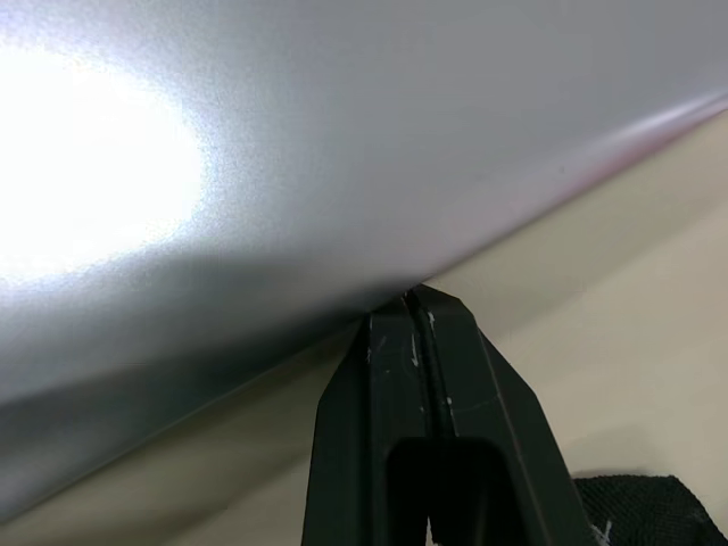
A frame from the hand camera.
(1) Distance of the point at (38,61) from the lens, in metres? Just the number.
Solution: 0.065
(2) The point at (60,55) is how far from the point at (240,82), in metres? Just the number.
Solution: 0.026
(3) what depth is the point at (372,329) at
(Unit: metres) Just the number.
Solution: 0.070
